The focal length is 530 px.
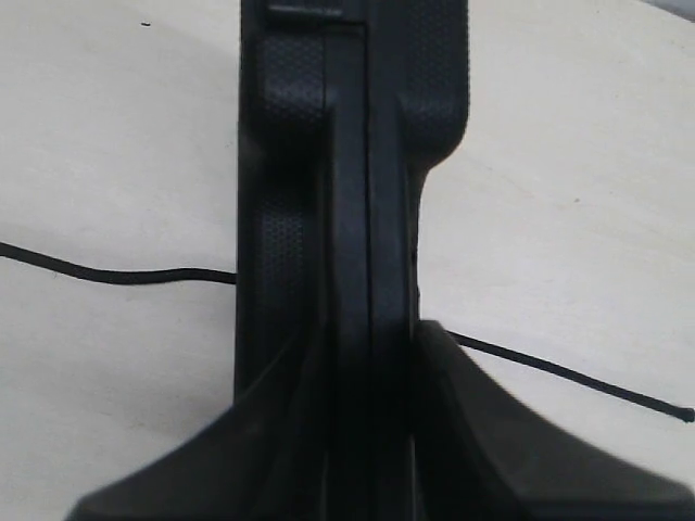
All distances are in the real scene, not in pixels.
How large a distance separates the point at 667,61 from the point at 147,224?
38.1 centimetres

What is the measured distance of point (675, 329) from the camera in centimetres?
37.8

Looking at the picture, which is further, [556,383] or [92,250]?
[556,383]

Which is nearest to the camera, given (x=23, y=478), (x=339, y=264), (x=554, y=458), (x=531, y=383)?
(x=554, y=458)

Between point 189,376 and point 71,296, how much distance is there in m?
0.080

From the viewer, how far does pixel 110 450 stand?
300 mm

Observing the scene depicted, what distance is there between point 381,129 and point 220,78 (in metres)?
0.247

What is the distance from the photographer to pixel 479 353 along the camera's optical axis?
1.141ft

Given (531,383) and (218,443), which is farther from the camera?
(531,383)

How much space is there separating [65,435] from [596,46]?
16.65 inches

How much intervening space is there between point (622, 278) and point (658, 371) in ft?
0.226

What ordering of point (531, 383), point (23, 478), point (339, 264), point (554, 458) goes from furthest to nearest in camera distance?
1. point (531, 383)
2. point (23, 478)
3. point (339, 264)
4. point (554, 458)

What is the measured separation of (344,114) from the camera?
0.366 ft

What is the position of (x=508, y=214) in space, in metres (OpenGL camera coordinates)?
(0.109, 0.017, -0.361)

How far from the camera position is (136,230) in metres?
0.313

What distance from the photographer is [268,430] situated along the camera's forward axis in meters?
0.076

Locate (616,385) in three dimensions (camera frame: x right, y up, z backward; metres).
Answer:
(0.183, -0.099, -0.365)

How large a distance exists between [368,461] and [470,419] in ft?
0.123

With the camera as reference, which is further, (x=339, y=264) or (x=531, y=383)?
(x=531, y=383)

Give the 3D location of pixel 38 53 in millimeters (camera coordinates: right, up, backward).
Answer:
(-177, 107, -311)

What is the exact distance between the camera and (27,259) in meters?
0.300

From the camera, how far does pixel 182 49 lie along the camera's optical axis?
0.328 m

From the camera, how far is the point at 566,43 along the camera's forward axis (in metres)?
0.381
